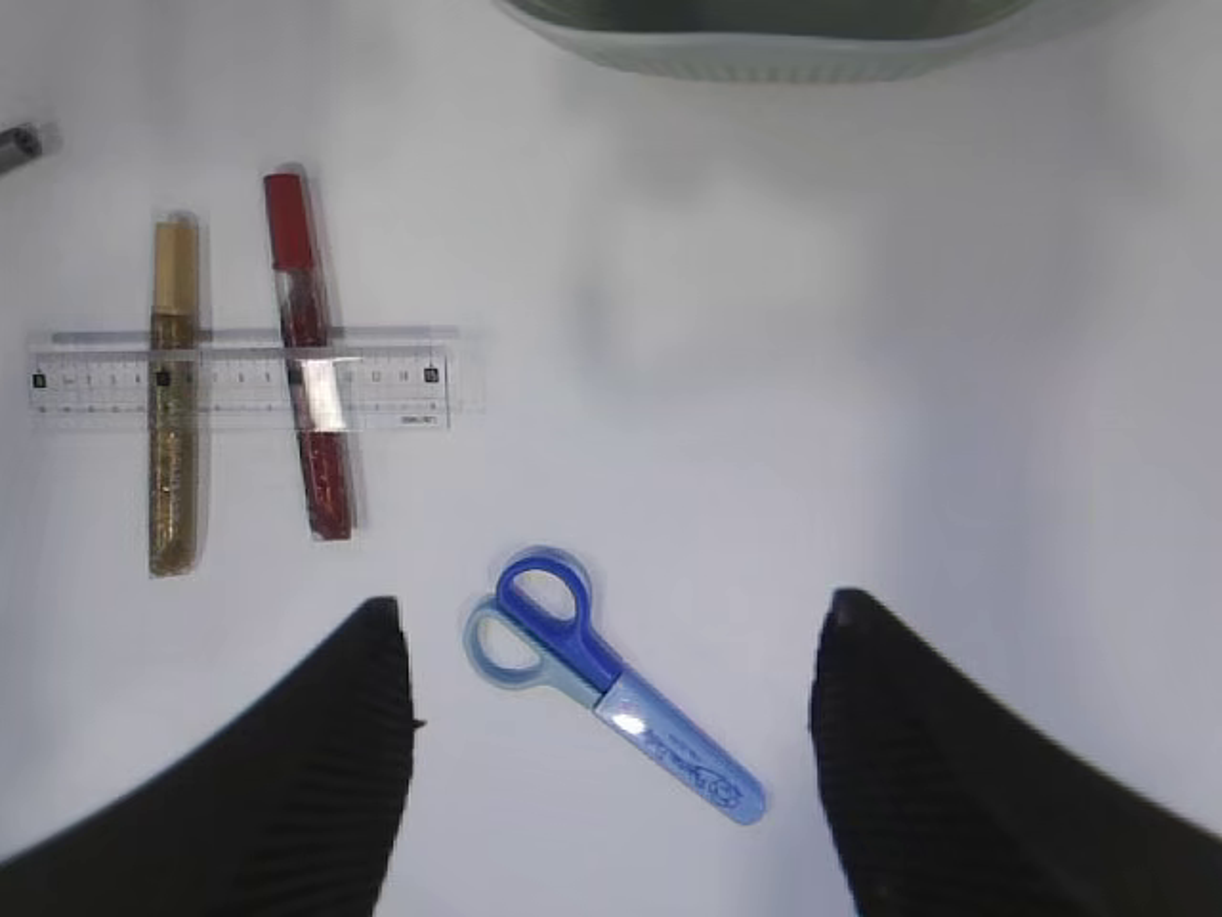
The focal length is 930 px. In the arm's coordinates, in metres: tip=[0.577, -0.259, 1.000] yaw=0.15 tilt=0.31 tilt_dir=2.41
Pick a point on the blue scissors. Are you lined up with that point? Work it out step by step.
Blue scissors: at (608, 677)
Where the gripper would land: (714, 387)
Gap right in the image ≈ -0.035 m
Gap up in the image ≈ -0.102 m
Image right, in the arm's axes = (cos(yaw), sin(yaw)) = (cos(0.15), sin(0.15)) = (0.989, 0.149)
Image up, in the arm's axes = (-sin(yaw), cos(yaw)) = (-0.149, 0.989)
Move = gap right * image right + gap up * image up = -0.035 * (0.989, 0.149) + (-0.102) * (-0.149, 0.989) = (-0.019, -0.106) m
New position = tip + move = (0.577, -0.259) + (-0.019, -0.106) = (0.558, -0.365) m
Distance to move = sqrt((-0.019)^2 + (-0.106)^2) = 0.108 m
Lined up (within 0.02 m)? 0.108 >= 0.02, so no
